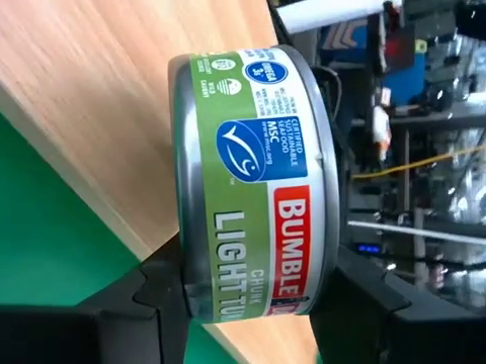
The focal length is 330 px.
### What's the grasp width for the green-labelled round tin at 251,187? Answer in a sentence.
Side to side, the width of the green-labelled round tin at 251,187 is about 36 mm.

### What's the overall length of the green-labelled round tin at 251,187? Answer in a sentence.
Taking its longest dimension, the green-labelled round tin at 251,187 measures about 69 mm.

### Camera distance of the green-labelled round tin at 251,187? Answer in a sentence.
The range from the camera to the green-labelled round tin at 251,187 is 71 mm.

